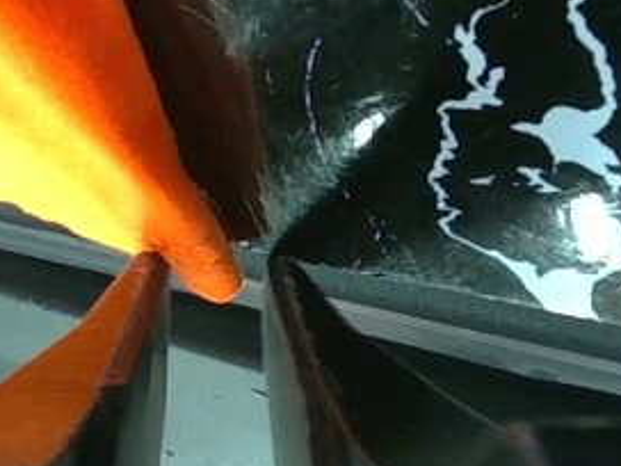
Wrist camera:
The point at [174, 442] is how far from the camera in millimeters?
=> 254 millimetres
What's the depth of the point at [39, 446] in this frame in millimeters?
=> 71 millimetres
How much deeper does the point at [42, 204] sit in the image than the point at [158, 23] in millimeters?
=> 26 millimetres
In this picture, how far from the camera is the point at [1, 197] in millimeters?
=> 147 millimetres
